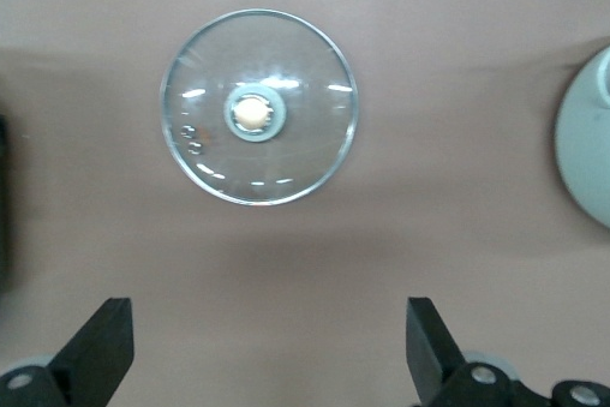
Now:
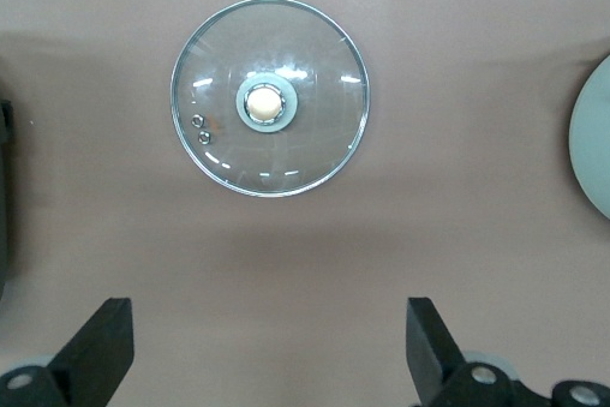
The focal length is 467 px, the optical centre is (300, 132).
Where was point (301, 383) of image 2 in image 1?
[297, 390]
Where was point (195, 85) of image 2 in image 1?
[185, 97]
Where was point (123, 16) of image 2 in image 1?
[113, 30]
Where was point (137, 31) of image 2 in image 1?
[128, 45]
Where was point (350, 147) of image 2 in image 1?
[340, 154]
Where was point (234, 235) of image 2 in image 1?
[227, 244]
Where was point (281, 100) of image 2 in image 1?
[269, 109]
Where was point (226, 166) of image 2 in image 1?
[220, 176]
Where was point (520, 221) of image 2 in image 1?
[510, 224]
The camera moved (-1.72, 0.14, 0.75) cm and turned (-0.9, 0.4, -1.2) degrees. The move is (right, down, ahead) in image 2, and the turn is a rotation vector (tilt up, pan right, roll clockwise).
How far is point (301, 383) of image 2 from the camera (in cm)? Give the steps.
In image 1: (297, 390)
Lens distortion: small
Without the rotation = (297, 390) rotated by (0.9, -0.4, 1.2) degrees = (288, 380)
Parallax in x = 288 - 301 = -13 px
Pixels from centre = 288 - 300 = -12 px
Depth = (focal length * move right - pixels from centre * move ahead) / parallax = (467 * (-1.72) - (-12) * 0.75) / (-13) = (-803.24 - (-9)) / (-13) = -794.24 / (-13) = 61.1 cm
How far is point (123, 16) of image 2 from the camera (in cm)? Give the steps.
In image 1: (113, 30)
Lens distortion: small
Without the rotation = (113, 30) rotated by (0.9, -0.4, 1.2) degrees = (111, 18)
Parallax in x = 111 - 123 = -12 px
Pixels from centre = 111 - 300 = -189 px
Depth = (focal length * move right - pixels from centre * move ahead) / parallax = (467 * (-1.72) - (-189) * 0.75) / (-12) = (-803.24 - (-141.75)) / (-12) = -661.49 / (-12) = 55.1 cm
